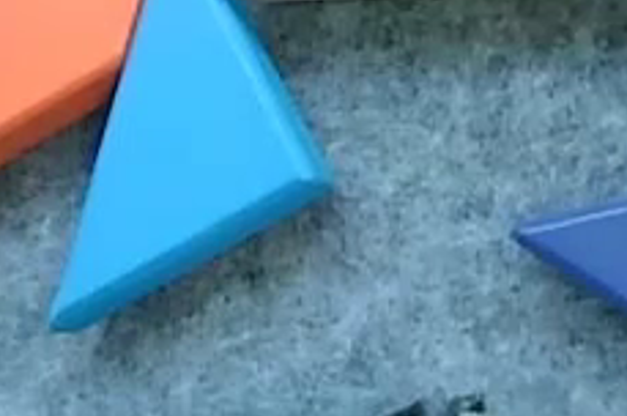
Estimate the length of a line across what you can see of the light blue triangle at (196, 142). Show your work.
Real size ≈ 2.6 cm
Opposite edges: (107, 116), (327, 182)
Apparent size = √((327 - 107)² + (182 - 116)²) = 230 px
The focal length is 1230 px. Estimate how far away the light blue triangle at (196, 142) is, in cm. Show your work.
Distance from the camera = focal length × real size / apparent size = 1230 × 2.6 / 230 = 13.9 cm
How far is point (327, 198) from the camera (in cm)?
13.9
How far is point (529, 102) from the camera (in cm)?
13.5
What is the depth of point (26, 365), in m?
0.144
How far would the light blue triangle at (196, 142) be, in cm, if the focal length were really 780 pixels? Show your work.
Distance from the camera = focal length × real size / apparent size = 780 × 2.6 / 230 = 8.8 cm
